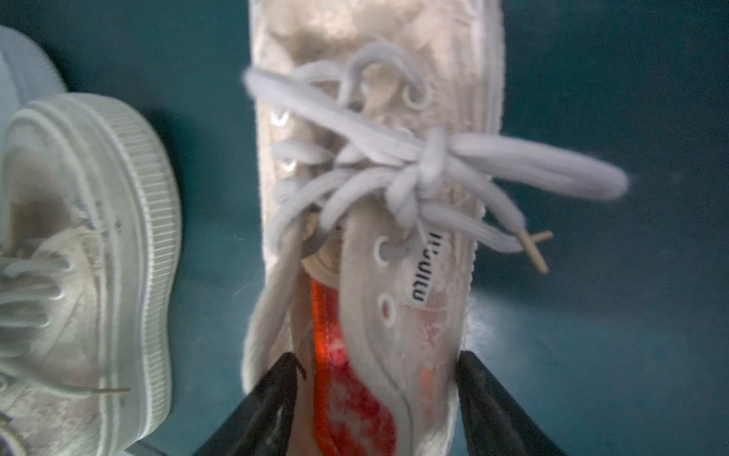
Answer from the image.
the spot at (558,65) depth - 10.9cm
viewer distance to the spot at (560,252) - 12.0cm
foreground pick, the spot at (98,62) vs the spot at (639,154) - The spot at (639,154)
